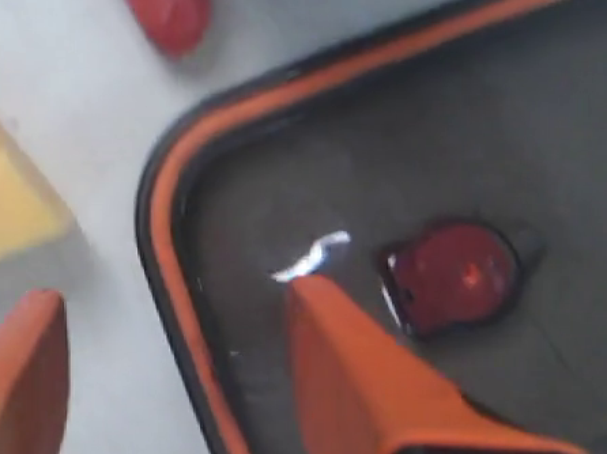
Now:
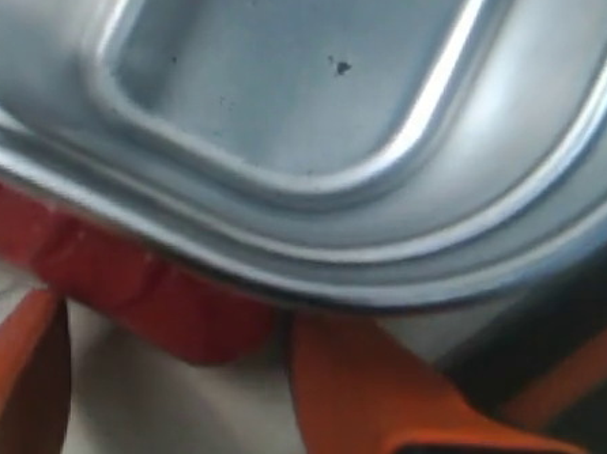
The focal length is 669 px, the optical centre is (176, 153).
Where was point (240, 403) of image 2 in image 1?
[198, 62]
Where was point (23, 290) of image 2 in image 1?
out of view
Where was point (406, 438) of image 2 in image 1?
on the gripper
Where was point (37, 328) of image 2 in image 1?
on the gripper
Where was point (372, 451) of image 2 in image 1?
on the gripper
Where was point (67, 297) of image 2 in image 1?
on the gripper
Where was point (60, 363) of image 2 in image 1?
on the gripper
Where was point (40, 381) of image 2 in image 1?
on the gripper
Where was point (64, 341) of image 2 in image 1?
on the gripper
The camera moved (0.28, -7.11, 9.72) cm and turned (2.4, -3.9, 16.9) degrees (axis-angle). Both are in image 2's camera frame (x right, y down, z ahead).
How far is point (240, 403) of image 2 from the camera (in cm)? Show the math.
Match in image 1: (198, 62)
Lens distortion: small
With the camera's turn undone = (198, 62) rotated by (-2.4, 3.9, -16.9) degrees = (220, 81)
Disparity in y = 81 - 403 = -322 px
Pixels from centre = 81 - 153 = -72 px
Depth = (focal length × move down - pixels from centre × move ahead) / disparity = (669 × (-7.11) - (-72) × 9.72) / (-322) = (-4756.59 - (-699.84)) / (-322) = -4056.75 / (-322) = 12.6 cm
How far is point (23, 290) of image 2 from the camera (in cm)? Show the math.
Match in image 1: out of view, so can't triangulate
Depth ≈ 13.3 cm
